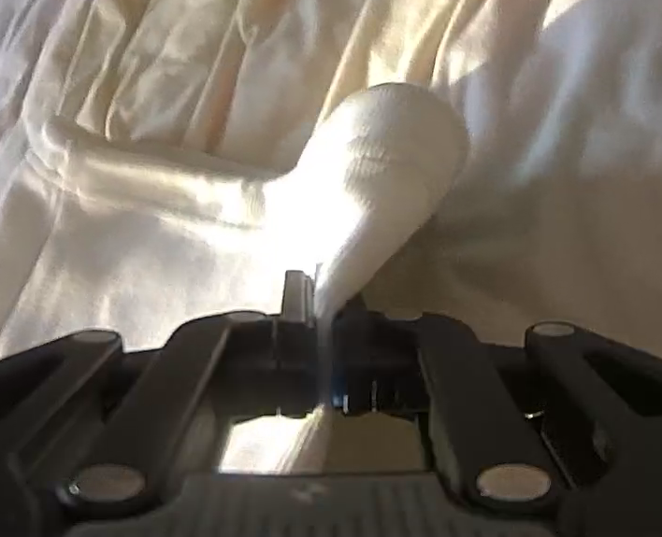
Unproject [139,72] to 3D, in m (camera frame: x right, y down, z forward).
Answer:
(-0.087, -0.088, 0.300)

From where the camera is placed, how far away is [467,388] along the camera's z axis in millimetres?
79

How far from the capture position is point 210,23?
288 mm

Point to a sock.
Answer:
[377, 157]

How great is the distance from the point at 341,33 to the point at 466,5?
0.162 ft

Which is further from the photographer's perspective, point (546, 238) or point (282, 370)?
point (546, 238)

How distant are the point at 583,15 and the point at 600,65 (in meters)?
0.021

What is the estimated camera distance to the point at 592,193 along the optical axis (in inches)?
6.71

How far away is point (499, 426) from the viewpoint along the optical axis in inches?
2.81

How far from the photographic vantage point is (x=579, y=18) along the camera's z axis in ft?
0.621

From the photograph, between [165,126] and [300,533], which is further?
[165,126]

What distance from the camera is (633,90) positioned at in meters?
0.172

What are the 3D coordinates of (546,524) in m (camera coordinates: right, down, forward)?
(0.020, 0.025, 0.060)

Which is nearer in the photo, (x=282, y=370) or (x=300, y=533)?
(x=300, y=533)

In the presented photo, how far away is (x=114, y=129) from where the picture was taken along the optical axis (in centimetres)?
29.3

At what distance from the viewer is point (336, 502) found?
0.208 feet

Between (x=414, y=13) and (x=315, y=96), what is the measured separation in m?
0.045
